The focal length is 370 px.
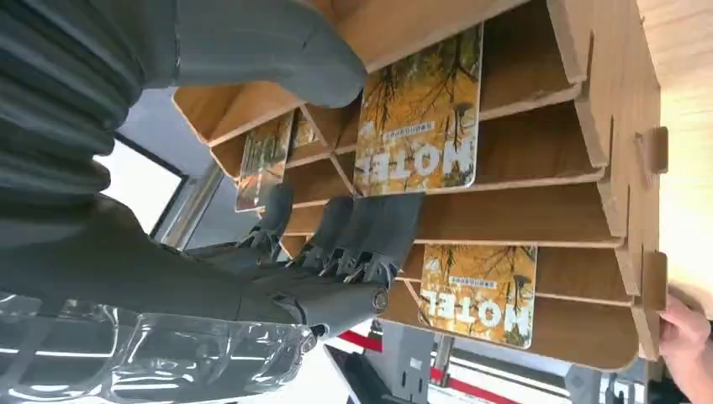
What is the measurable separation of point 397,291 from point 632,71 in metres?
0.157

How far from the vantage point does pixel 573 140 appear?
0.374 feet

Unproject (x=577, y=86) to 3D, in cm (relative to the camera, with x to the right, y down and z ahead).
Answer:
(5.6, -3.0, 9.2)

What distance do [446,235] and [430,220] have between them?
0.013m

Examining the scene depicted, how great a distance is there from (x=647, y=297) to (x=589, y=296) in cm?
2.1

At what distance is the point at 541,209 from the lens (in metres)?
0.134

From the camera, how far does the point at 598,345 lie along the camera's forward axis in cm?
14.3

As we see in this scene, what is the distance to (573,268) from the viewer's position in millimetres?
139

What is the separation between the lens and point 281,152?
0.193m

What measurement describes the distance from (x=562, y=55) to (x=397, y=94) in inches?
2.31

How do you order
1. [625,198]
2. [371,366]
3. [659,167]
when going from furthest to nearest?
1. [371,366]
2. [659,167]
3. [625,198]

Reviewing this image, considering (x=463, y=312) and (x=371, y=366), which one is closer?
(x=463, y=312)

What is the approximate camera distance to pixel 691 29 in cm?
15.4

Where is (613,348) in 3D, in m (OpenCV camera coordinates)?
(0.099, 0.056, 0.139)

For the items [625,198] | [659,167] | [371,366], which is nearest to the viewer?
[625,198]

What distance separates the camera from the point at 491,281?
156 millimetres

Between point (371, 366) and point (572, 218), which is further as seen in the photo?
point (371, 366)

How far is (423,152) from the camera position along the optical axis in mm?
122

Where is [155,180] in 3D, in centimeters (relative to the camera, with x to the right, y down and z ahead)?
(-163.1, -19.8, 292.4)

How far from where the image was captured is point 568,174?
0.354ft

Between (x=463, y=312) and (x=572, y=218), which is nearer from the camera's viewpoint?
(x=572, y=218)

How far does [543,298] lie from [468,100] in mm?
104

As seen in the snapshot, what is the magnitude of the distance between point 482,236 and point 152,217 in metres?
3.198
